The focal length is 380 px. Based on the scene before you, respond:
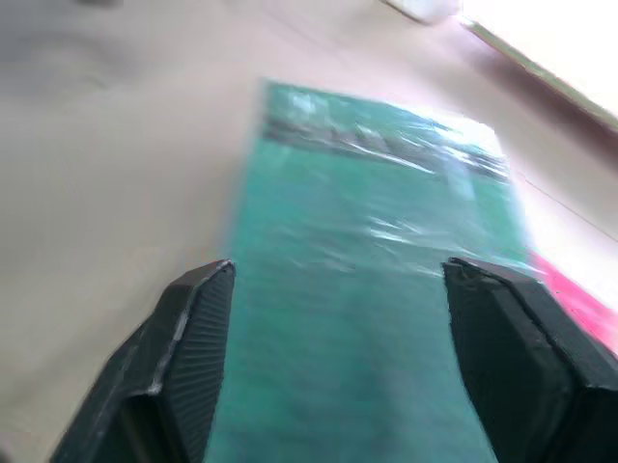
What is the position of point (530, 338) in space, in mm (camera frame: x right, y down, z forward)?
(38, 18, 64)

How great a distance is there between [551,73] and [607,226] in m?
0.138

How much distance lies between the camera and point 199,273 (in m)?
0.090

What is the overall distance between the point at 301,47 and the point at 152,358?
13.58 inches

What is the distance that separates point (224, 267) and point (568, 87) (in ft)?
1.183

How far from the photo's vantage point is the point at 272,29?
1.156 ft

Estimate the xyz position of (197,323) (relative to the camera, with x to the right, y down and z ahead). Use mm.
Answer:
(-19, 17, 69)

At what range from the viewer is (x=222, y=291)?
8.8 centimetres

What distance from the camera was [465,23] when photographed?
35.2 centimetres

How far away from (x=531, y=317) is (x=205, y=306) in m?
0.060

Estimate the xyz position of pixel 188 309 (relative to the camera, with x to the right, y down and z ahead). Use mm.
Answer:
(-21, 14, 69)

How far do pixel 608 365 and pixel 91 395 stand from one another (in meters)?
0.079

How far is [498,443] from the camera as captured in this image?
0.072 m

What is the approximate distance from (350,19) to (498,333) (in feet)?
1.294

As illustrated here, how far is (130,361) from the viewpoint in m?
0.061

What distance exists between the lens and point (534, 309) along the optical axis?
66mm

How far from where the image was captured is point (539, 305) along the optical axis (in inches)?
2.65

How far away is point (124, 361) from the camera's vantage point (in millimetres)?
61
